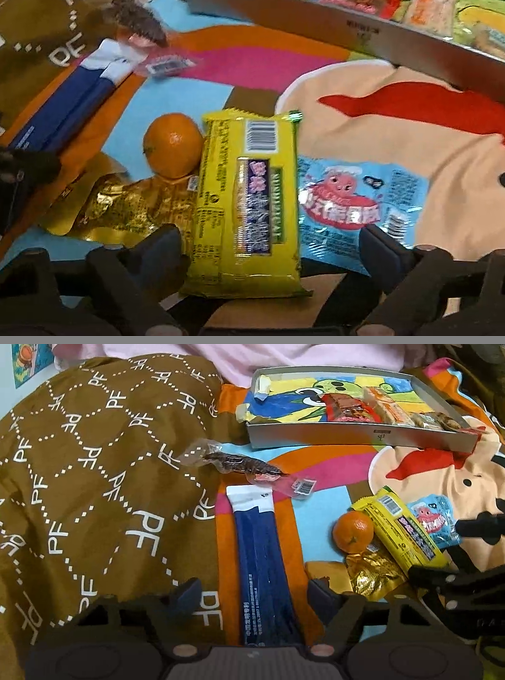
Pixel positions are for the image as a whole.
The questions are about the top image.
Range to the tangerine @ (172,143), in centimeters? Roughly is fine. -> About 19 cm
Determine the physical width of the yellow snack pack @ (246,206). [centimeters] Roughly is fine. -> About 5 cm
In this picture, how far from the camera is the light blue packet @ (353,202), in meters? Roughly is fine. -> About 0.18 m
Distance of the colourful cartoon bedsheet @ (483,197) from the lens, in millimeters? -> About 170 mm
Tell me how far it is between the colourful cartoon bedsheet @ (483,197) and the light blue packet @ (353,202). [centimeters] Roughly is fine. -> About 7 cm
